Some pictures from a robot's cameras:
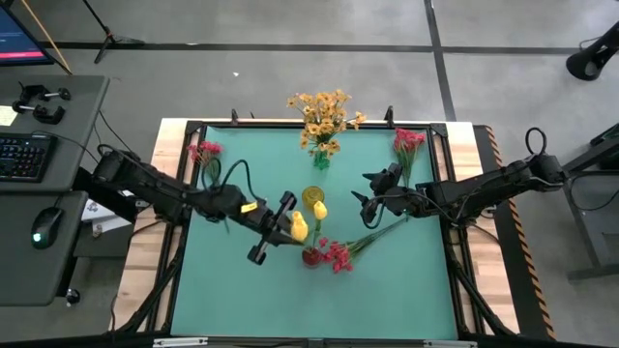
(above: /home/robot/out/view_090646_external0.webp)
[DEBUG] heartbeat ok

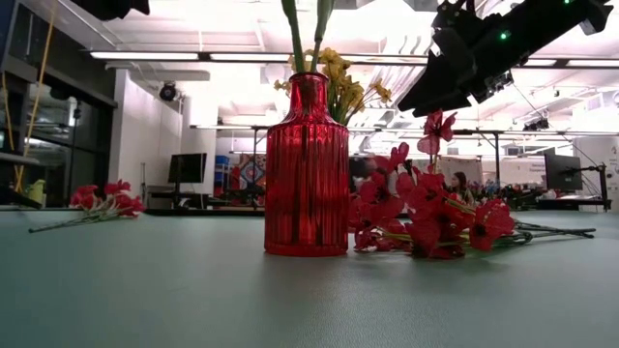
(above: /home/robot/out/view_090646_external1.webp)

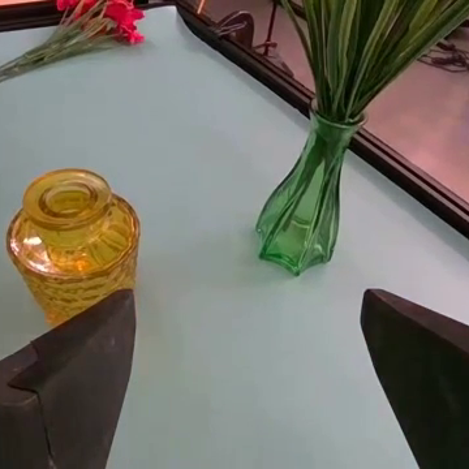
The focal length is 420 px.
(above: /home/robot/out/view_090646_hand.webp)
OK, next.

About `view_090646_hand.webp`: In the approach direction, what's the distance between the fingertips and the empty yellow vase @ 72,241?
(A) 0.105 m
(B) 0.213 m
A
